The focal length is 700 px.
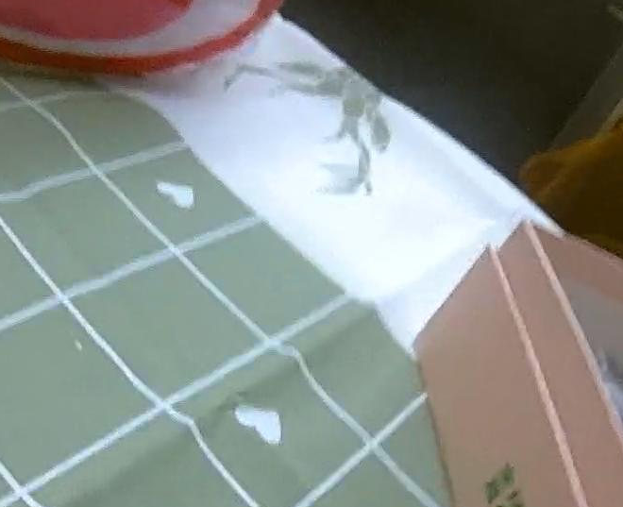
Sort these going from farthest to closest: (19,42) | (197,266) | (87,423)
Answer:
1. (19,42)
2. (197,266)
3. (87,423)

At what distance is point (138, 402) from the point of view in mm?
189

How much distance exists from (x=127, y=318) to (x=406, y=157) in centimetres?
20.6

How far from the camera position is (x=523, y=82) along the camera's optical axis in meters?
1.850

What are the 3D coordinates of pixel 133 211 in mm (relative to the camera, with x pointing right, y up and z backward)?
(-63, 16, -249)

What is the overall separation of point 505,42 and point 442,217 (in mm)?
1683

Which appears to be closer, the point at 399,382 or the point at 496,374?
the point at 496,374

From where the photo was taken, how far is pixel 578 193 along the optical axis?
65.7 cm

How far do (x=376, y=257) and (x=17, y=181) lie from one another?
146 mm

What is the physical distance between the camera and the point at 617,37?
1654mm

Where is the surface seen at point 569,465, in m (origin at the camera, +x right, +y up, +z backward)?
(0.071, -0.054, -0.176)

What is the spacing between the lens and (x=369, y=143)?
1.206ft

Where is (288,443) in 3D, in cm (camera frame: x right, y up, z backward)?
(-0.6, -5.5, -20.2)

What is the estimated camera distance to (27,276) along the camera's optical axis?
0.204 metres

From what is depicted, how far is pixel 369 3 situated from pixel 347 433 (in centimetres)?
202.4

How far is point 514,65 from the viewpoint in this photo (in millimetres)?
1853

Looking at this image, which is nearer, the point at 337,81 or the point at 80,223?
the point at 80,223

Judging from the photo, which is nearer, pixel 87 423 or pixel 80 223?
pixel 87 423

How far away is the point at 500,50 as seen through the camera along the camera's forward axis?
186.4cm

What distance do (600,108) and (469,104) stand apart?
379 mm

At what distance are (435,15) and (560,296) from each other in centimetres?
190.0

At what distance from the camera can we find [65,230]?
0.226 meters

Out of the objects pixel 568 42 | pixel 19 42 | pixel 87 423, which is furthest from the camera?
pixel 568 42
